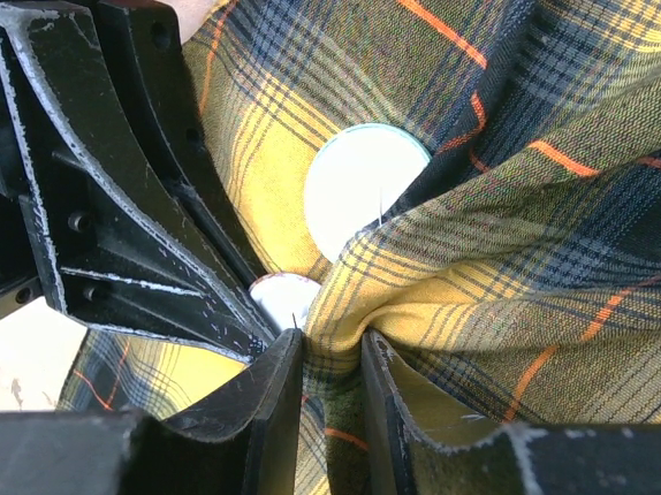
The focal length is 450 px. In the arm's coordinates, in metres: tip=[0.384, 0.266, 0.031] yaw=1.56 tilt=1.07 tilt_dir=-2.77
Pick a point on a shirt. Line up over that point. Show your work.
Shirt: pixel (534, 230)
Going straight down, the gripper lands at: (332, 337)
Error right in the picture ≈ 0.060 m
Error up in the picture ≈ 0.033 m
Picture right, in the arm's axes = (cos(yaw), sin(yaw)) = (cos(1.56), sin(1.56)) = (0.011, 1.000)
Picture up, in the arm's axes = (-sin(yaw), cos(yaw)) = (-1.000, 0.011)
Move = error right × picture right + error up × picture up = 0.060 × (0.011, 1.000) + 0.033 × (-1.000, 0.011) = (-0.032, 0.060) m
New position = tip + move = (0.384, 0.266) + (-0.032, 0.060) = (0.352, 0.326) m
Distance to move = √((-0.032)² + 0.060²) = 0.068 m
Already lined up (within 0.02 m)? 0.068 ≥ 0.02, so no
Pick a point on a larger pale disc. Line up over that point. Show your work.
Larger pale disc: pixel (362, 185)
Going straight down, the gripper lands at: (332, 337)
Error right in the picture ≈ 0.018 m
Error up in the picture ≈ 0.046 m
Picture right, in the arm's axes = (cos(yaw), sin(yaw)) = (cos(1.56), sin(1.56)) = (0.011, 1.000)
Picture up, in the arm's axes = (-sin(yaw), cos(yaw)) = (-1.000, 0.011)
Move = error right × picture right + error up × picture up = 0.018 × (0.011, 1.000) + 0.046 × (-1.000, 0.011) = (-0.046, 0.019) m
New position = tip + move = (0.384, 0.266) + (-0.046, 0.019) = (0.338, 0.285) m
Distance to move = √((-0.046)² + 0.019²) = 0.050 m
Already lined up (within 0.02 m)? 0.050 ≥ 0.02, so no
